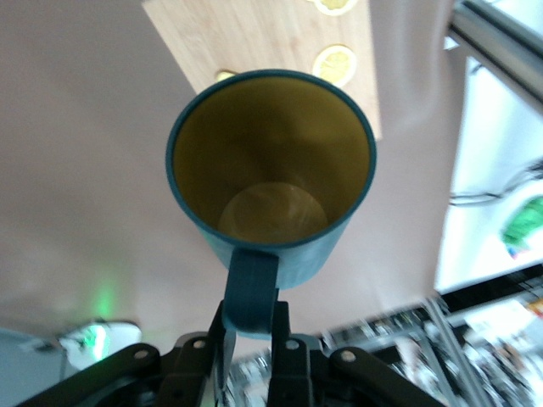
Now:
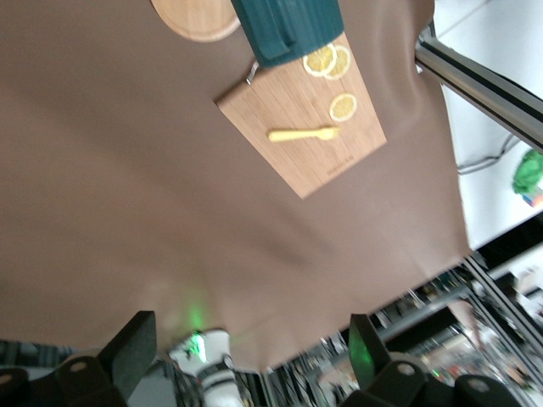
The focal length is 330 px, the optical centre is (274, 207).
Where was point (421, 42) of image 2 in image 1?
[463, 2]
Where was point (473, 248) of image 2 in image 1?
[438, 290]
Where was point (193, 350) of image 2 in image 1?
[89, 342]
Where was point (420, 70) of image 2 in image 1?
[450, 45]
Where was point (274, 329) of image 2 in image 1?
hidden
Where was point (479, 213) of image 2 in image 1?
[457, 254]
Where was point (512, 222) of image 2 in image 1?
[486, 273]
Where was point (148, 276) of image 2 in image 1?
[27, 240]
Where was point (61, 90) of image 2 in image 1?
out of view
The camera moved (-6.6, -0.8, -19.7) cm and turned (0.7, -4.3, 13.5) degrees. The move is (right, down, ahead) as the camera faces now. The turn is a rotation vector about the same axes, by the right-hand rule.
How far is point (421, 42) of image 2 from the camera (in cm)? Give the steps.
Same point in image 1: (463, 2)
Lens distortion: small
Corrected for the turn = (463, 2) rotated by (-0.7, 4.3, -13.5) degrees = (440, -43)
Parallax in y = -43 - 42 = -85 px
Pixels from centre = -43 - 207 = -250 px
Depth = (focal length · move down - pixels from centre · move ahead) / parallax = (330 · (-0.8) - (-250) · (-19.7)) / (-85) = (-264 - 4925) / (-85) = -5189 / (-85) = 61.0 cm
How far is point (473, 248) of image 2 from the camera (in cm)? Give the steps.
Same point in image 1: (438, 290)
Lens distortion: small
Corrected for the turn = (438, 290) rotated by (-0.7, 4.3, -13.5) degrees = (487, 252)
Parallax in x = 487 - 473 = 14 px
Pixels from centre = 487 - 274 = 213 px
Depth = (focal length · move right - pixels from centre · move ahead) / parallax = (330 · (-6.6) - 213 · (-19.7)) / 14 = (-2178 - (-4196.1)) / 14 = 2018.1 / 14 = 144.2 cm
